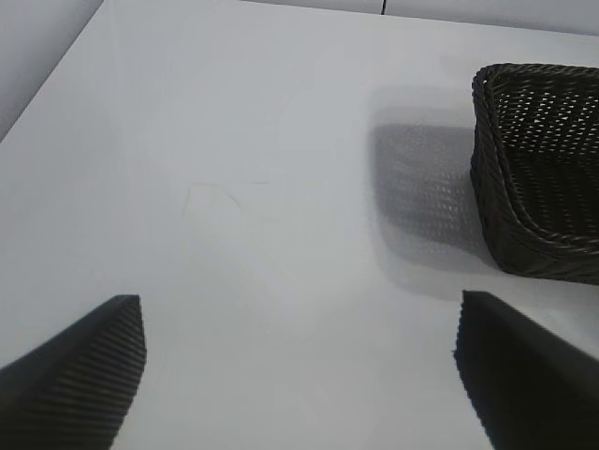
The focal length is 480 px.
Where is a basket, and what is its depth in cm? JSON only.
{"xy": [535, 158], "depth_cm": 49.5}
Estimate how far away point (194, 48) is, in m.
0.589
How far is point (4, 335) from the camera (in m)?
0.350
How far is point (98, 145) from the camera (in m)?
0.476
